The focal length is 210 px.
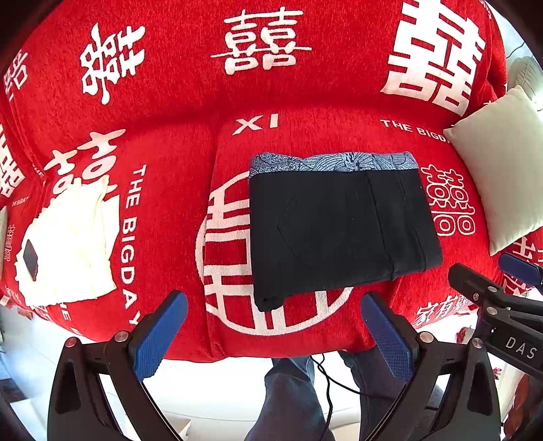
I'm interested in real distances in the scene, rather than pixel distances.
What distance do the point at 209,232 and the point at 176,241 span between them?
0.203 ft

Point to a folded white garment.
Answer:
(71, 244)

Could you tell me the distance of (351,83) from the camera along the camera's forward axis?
348 mm

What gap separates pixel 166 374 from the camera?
0.806 metres

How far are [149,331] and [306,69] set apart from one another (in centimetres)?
45.3

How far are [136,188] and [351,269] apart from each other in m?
0.420

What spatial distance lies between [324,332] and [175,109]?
1.748 ft

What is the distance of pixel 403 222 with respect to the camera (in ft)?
0.842

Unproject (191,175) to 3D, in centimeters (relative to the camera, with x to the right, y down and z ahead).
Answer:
(-16.2, -11.2, 39.1)

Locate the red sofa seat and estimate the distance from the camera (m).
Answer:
[163, 189], 0.368 m

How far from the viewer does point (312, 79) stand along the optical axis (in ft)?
1.121

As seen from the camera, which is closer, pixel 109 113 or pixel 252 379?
pixel 109 113

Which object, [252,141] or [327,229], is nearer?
[327,229]

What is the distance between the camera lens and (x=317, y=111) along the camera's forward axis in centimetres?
41.9

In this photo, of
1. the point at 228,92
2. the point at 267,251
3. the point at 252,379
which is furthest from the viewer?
the point at 252,379

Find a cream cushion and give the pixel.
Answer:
(499, 169)

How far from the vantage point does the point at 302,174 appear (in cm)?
27.9

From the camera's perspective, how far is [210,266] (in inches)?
13.12

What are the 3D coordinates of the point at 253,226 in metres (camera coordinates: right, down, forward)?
(-0.025, -0.006, 0.264)

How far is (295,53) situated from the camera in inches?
11.45
